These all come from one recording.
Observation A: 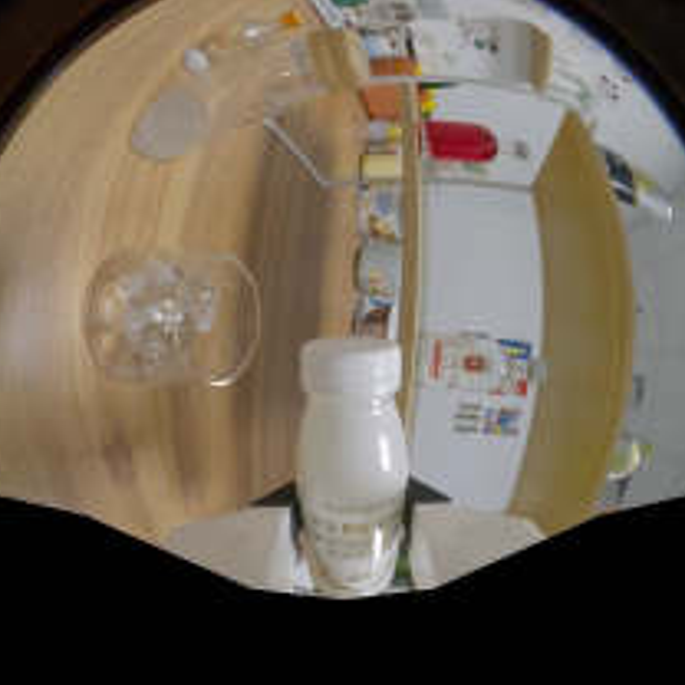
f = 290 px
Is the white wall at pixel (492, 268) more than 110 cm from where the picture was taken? Yes.
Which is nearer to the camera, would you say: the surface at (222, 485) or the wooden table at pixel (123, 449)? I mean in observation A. I'd say the wooden table at pixel (123, 449).
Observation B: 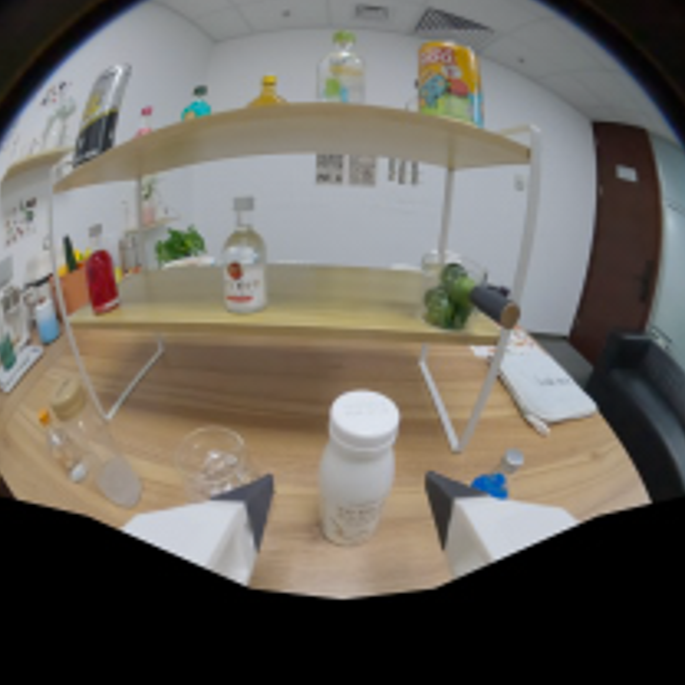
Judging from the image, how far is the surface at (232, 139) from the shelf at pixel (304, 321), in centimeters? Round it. Best guess: 19 cm.
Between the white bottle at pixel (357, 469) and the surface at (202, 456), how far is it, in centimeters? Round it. Estimated: 16 cm.
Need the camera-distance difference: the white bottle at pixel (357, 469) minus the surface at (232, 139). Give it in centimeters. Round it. Looks like -5 cm.
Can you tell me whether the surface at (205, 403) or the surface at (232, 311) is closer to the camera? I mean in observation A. The surface at (232, 311).
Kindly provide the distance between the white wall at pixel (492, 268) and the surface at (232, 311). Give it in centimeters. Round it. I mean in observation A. Somewhere around 204 cm.
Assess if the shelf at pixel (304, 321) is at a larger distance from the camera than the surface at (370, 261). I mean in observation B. No.
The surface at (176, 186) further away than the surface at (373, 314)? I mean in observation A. No.
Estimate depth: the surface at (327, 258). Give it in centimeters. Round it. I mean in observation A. Estimated at 45 cm.
